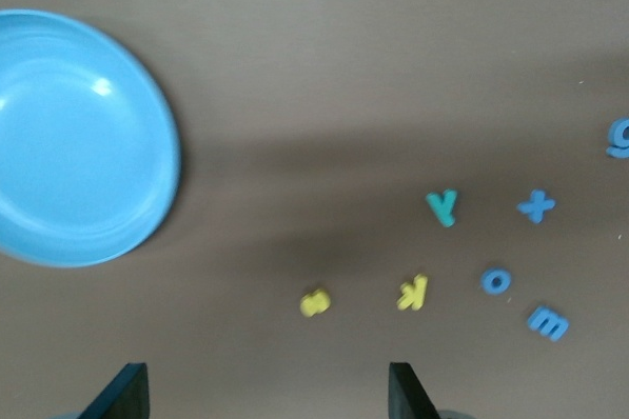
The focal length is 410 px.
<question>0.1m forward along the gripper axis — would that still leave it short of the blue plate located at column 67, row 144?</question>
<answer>yes</answer>
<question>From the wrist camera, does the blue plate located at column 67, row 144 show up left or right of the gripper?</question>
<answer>My answer: left.</answer>
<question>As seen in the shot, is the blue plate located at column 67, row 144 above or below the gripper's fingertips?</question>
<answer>The blue plate located at column 67, row 144 appears above the gripper's fingertips in the shot.</answer>
